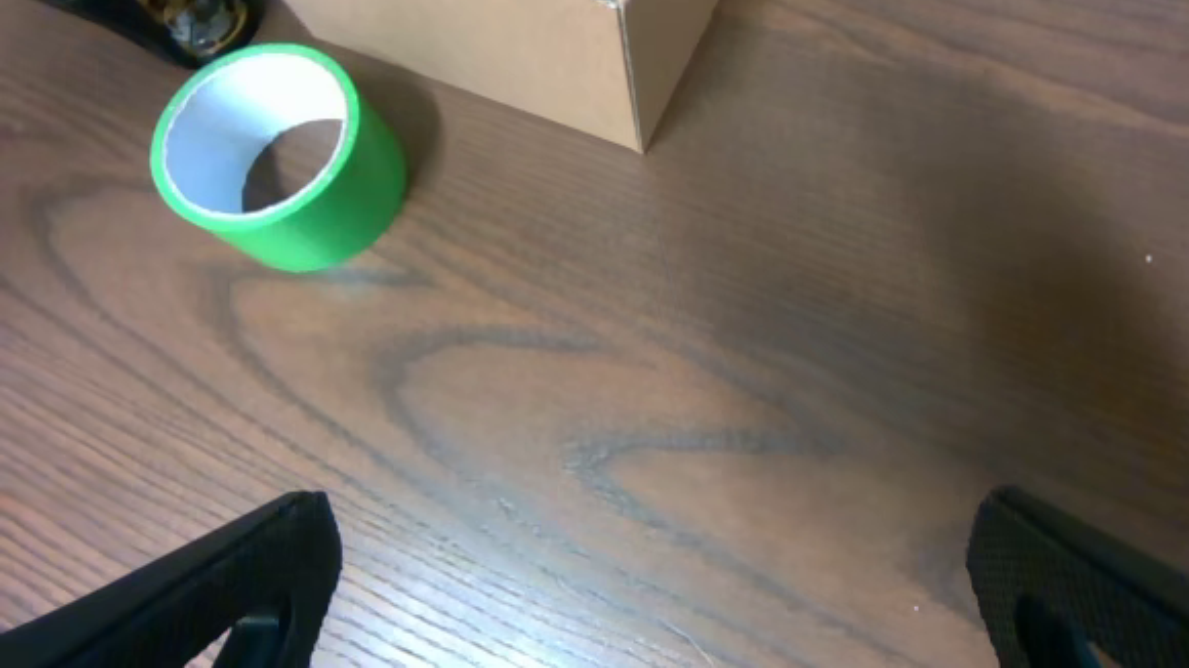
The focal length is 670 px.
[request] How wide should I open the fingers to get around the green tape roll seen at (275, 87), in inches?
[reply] Approximately 3.9 inches
